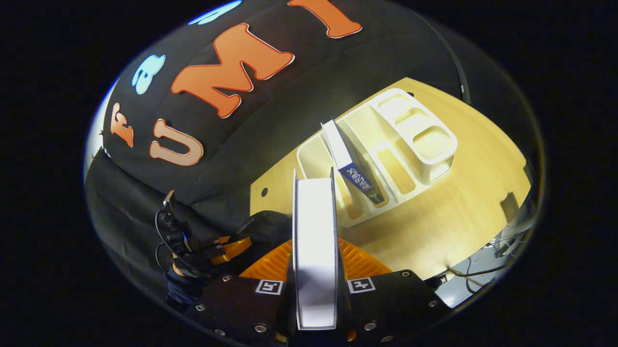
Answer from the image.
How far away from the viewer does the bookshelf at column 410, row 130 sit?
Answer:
Somewhere near 11.2 in.
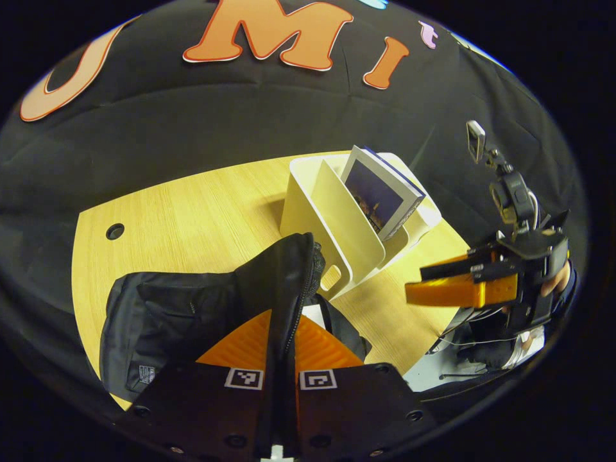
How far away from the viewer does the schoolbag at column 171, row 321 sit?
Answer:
Somewhere near 9.1 in.
